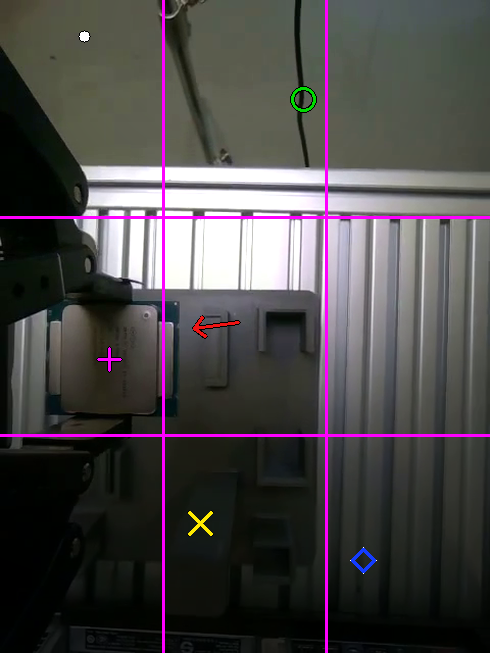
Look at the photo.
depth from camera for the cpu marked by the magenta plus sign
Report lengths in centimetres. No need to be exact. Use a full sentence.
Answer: From the look of it, the cpu marked by the magenta plus sign is 16 centimetres from the camera.
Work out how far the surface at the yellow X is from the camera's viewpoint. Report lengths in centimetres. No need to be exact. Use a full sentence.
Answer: The surface at the yellow X sits 22 centimetres from the camera.
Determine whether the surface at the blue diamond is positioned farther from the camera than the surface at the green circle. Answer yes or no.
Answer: no
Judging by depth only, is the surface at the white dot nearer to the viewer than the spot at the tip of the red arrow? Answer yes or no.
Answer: no
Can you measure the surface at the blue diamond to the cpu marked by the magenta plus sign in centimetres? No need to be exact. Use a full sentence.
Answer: The distance from the surface at the blue diamond to the cpu marked by the magenta plus sign is 28 centimetres.
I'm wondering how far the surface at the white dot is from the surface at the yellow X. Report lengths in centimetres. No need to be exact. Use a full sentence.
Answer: The direct distance between the surface at the yellow X and the surface at the white dot works out to 147 centimetres.
